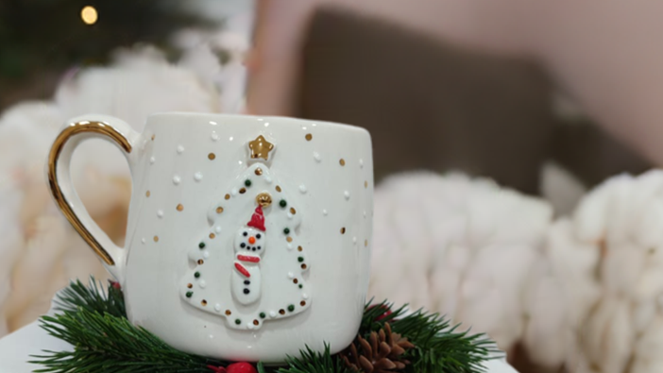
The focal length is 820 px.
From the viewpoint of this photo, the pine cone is 31.0 centimetres away.
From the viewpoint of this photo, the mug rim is 28.4 centimetres away.
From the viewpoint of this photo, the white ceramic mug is 28.4 centimetres away.
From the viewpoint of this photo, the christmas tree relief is 28.2 centimetres away.
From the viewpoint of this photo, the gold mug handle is 34.4 centimetres away.
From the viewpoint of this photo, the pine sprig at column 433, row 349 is 31.9 centimetres away.
